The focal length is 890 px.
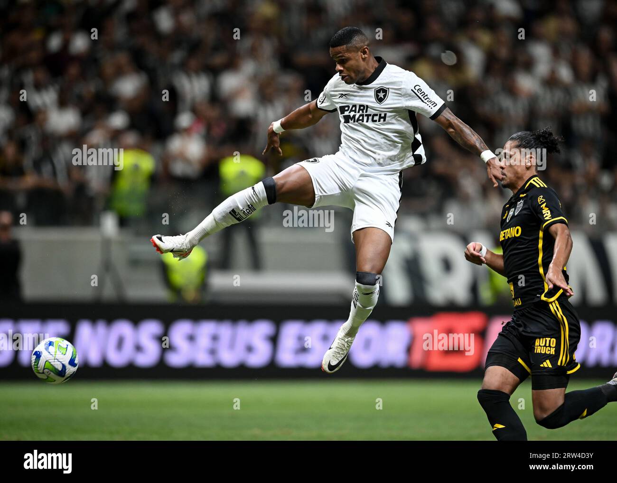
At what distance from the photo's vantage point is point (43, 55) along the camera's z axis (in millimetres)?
16875

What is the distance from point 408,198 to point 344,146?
6.06m

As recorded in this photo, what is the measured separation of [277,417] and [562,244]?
5219 mm

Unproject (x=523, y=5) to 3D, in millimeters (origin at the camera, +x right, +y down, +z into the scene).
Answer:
(4850, -5320, 20000)

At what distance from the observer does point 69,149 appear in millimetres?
15039

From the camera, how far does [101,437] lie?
9031 mm

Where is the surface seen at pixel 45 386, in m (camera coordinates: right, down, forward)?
(-4.06, 2.24, 13.73)

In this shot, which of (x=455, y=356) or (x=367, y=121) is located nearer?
(x=367, y=121)

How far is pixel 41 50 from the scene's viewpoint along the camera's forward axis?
17.0 meters

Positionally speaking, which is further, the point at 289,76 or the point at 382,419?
the point at 289,76

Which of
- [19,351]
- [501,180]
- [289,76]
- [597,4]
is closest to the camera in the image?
[501,180]

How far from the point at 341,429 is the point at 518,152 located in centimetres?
417

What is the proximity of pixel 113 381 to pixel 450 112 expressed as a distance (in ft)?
26.2

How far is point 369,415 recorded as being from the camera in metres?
11.0

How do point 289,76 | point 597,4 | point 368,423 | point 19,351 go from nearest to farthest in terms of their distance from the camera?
point 368,423
point 19,351
point 289,76
point 597,4

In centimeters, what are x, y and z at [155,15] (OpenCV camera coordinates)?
(-305, -450, 1772)

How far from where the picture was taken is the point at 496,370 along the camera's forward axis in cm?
689

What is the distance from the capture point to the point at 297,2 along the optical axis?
18.8 m

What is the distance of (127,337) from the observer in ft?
45.2

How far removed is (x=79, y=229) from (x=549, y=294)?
8.64m

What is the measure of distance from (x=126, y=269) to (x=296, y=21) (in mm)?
7515

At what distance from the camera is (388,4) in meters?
19.4

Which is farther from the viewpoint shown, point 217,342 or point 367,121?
point 217,342
